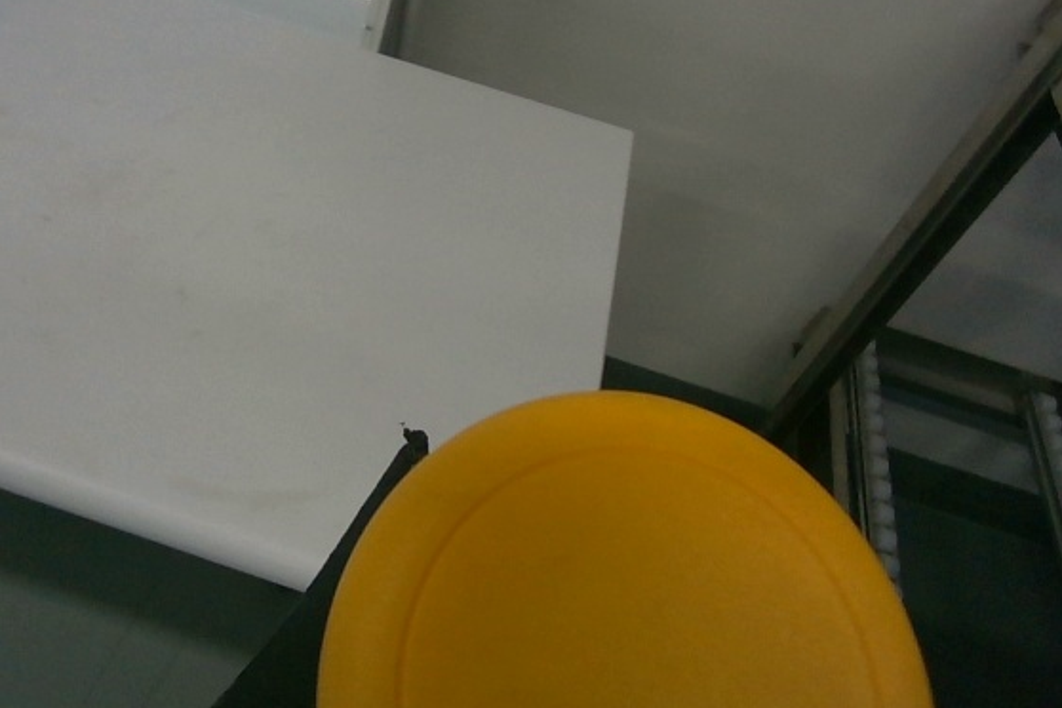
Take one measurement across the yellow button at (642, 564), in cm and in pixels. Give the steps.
Physical size ≈ 5.1 cm
Endpoints: (349, 564), (880, 564)
Size in pixels = 880 - 349 = 531 px
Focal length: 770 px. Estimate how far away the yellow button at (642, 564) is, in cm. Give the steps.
Depth = focal length × physical size / size in pixels = 770 × 5.1 / 531 = 7.4 cm
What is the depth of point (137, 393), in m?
0.396
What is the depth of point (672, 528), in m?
0.075
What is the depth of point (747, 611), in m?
0.069
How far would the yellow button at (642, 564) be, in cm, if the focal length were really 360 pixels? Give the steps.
Depth = focal length × physical size / size in pixels = 360 × 5.1 / 531 = 3.5 cm
